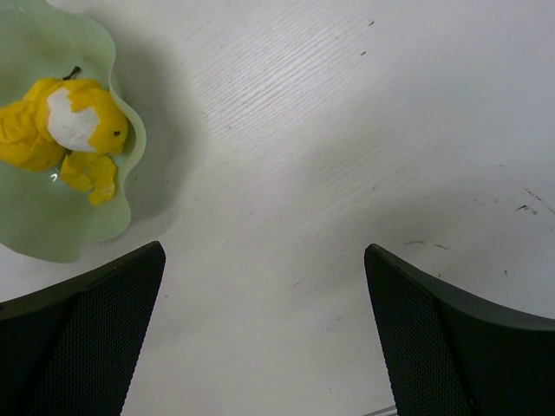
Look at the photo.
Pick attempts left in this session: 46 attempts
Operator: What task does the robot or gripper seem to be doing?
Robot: It may be putting yellow items into a bowl or taking them out, though the jaws look empty right now.
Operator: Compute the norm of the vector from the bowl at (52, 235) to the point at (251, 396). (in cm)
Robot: Roughly 26.4 cm
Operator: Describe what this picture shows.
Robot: Two dark gripper jaws are open over a scuffed whitish surface, with a wavy-edged pale green bowl holding yellow and white lumpy items at the upper left.
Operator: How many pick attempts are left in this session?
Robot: 46 attempts
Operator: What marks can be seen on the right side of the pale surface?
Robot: There are a few small dark scuffs and specks on it.
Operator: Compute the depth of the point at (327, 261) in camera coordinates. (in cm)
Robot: Roughly 30.9 cm
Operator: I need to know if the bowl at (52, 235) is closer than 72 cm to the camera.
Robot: Yes
